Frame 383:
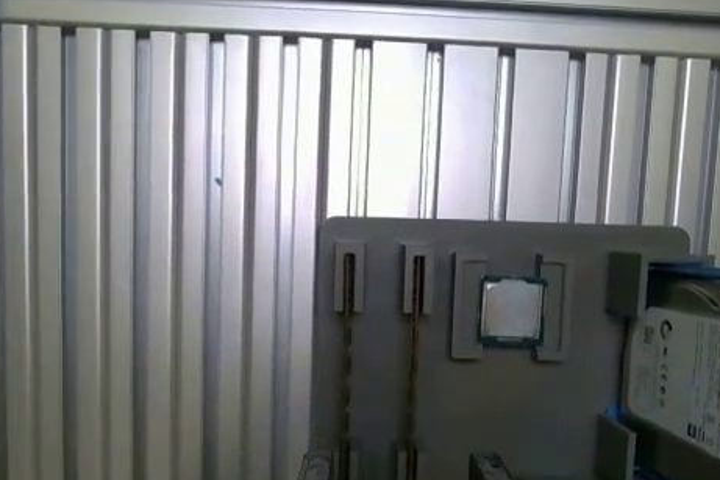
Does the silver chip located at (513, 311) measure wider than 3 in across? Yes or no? No.
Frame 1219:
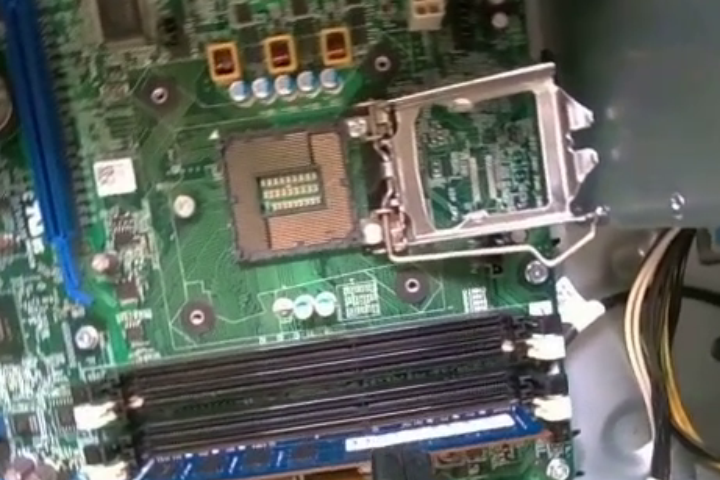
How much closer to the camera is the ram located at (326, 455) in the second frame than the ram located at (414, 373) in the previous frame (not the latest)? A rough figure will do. 6 in.
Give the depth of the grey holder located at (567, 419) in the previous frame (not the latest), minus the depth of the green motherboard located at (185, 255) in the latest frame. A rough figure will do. 5 in.
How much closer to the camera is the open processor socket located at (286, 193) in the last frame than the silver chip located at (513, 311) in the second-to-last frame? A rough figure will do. 5 in.
